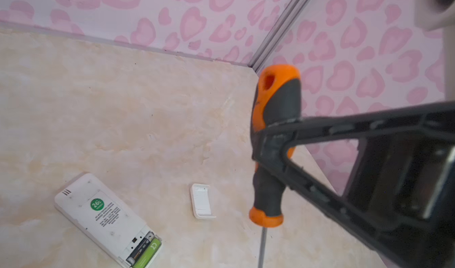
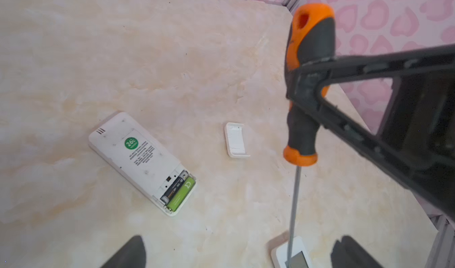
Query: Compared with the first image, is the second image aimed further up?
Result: no
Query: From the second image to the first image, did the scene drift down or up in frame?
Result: down
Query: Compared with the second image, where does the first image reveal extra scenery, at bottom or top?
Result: top
